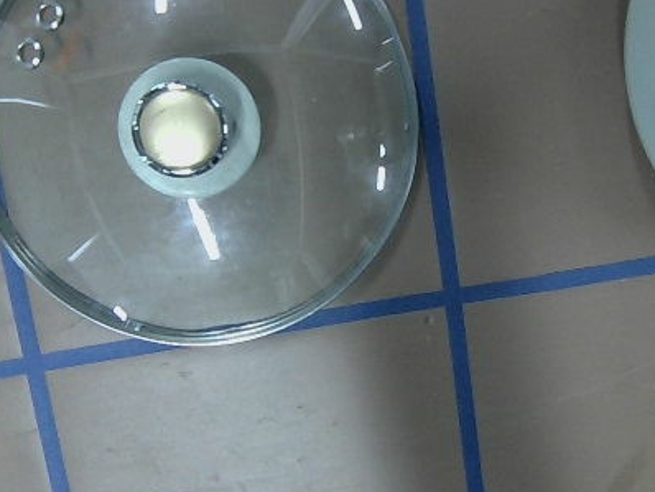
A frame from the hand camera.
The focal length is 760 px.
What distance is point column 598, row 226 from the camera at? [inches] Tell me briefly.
I'd estimate 16.8 in.
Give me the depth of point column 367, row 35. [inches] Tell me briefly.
Close to 16.1 in.
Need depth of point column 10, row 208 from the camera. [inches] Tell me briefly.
About 16.6 in.
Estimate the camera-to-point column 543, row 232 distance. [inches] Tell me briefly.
16.8 in.
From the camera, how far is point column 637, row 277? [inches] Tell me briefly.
17.0 in, roughly.
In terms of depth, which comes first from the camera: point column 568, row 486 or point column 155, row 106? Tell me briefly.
Closer: point column 155, row 106
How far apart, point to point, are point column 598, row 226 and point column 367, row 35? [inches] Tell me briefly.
About 6.6 in.
